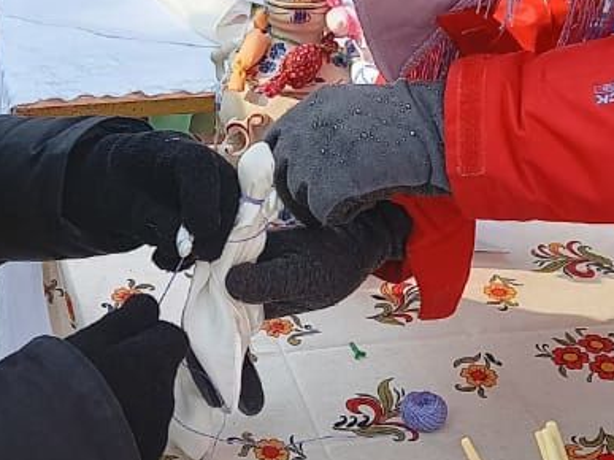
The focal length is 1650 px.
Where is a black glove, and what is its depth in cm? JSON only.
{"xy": [138, 371], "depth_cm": 92.9}
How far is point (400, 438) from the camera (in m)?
1.02
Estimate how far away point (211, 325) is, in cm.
95.5
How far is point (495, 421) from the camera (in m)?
1.04
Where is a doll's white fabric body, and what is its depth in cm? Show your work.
Pixel: (219, 308)
Edge pixels: (186, 454), (264, 141)
Span in the image = sqrt((264 - 186)^2 + (454 - 141)^2) = 323 px
Actual span ≈ 18.8 cm
Distance from the camera = focal length * actual span / span in the image = 1650 * 18.8 / 323 = 96.0 cm
